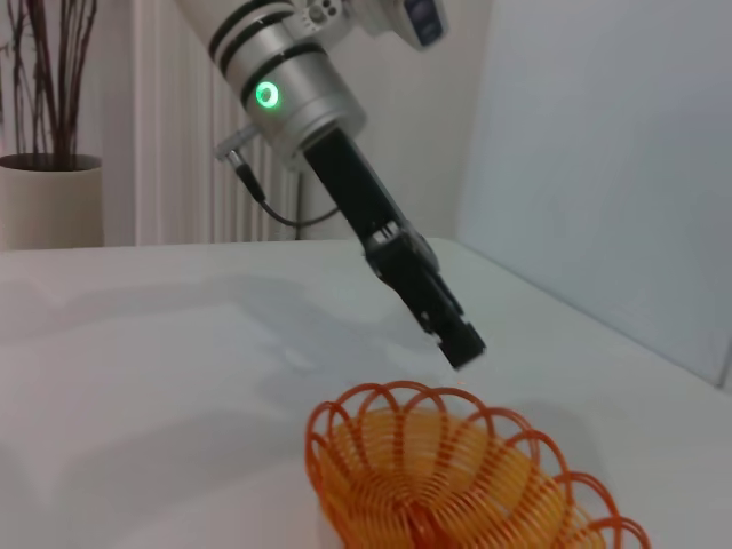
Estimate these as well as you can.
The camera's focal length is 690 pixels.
**Question:** Give me the range from the camera to the pale plant pot at (50, 199).
**Answer:** ~71.7 inches

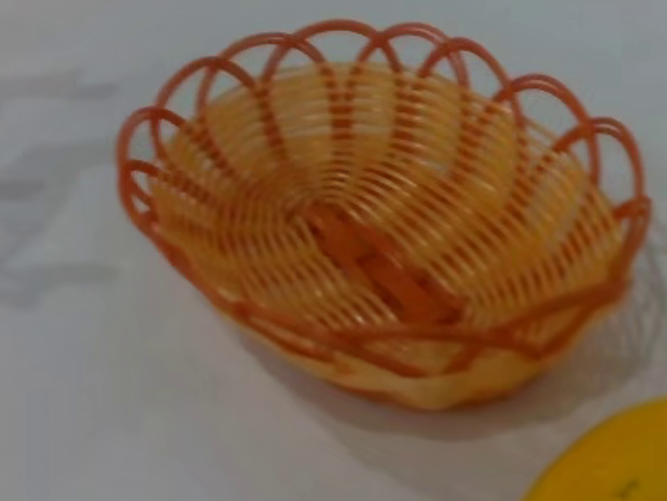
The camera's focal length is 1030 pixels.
**Question:** Give me the range from the camera to the point at (0, 147).
**Answer:** ~18.0 inches

